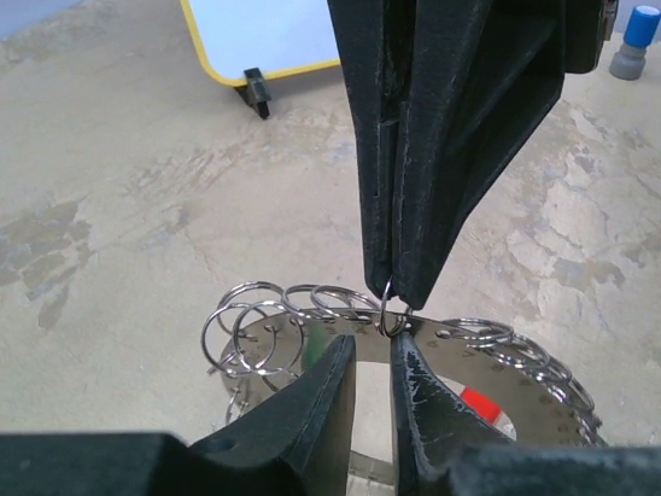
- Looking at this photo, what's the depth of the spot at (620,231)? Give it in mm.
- 350 mm.
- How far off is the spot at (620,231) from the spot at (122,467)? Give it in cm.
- That's roughly 38.8 cm.
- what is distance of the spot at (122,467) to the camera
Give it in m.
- I'd estimate 0.033 m.
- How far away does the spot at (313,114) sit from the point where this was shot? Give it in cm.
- I'd say 47.3 cm.
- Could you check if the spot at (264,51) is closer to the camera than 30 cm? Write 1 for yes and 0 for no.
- 0
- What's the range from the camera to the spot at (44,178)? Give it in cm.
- 42.7 cm or so.
